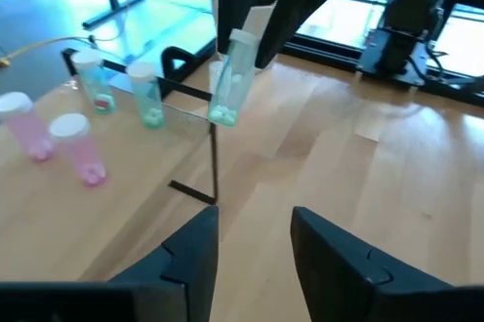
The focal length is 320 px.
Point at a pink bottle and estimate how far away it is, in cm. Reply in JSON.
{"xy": [12, 104], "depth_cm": 25.9}
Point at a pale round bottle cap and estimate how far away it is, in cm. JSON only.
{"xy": [70, 125], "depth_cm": 24.0}
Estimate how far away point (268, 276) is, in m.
0.375
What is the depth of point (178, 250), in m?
0.073
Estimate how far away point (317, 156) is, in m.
0.506
